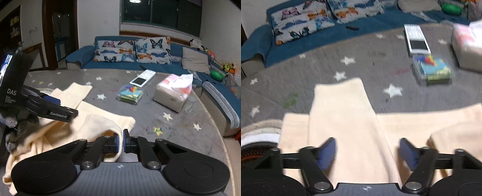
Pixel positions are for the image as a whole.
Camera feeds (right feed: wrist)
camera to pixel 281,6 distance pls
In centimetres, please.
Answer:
131.3 cm.
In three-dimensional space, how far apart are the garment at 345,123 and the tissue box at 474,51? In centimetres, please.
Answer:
25.9 cm.
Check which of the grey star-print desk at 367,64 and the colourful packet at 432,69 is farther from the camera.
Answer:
The grey star-print desk.
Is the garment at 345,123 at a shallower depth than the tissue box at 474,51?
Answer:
Yes.
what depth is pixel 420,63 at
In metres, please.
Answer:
0.252 m.
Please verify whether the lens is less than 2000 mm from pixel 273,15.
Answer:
Yes.
